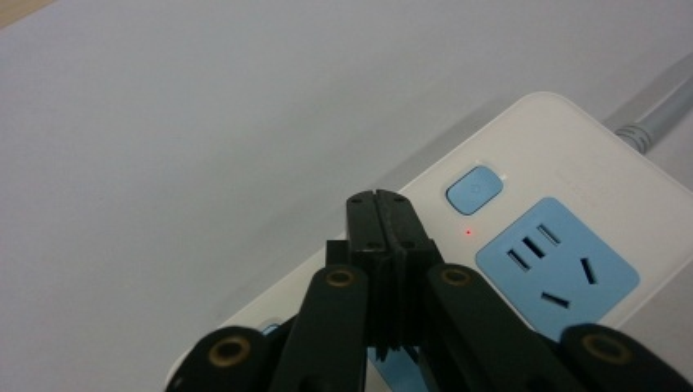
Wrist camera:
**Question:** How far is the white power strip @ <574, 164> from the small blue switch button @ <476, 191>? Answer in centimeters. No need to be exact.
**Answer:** 4 cm.

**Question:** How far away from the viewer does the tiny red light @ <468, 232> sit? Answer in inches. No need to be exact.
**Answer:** 5 in.

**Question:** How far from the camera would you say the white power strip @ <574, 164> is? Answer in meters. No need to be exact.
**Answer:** 0.12 m.

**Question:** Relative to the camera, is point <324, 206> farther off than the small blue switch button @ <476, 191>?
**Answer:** Yes.

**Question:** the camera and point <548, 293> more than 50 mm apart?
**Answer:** Yes.

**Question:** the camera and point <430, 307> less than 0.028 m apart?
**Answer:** No.

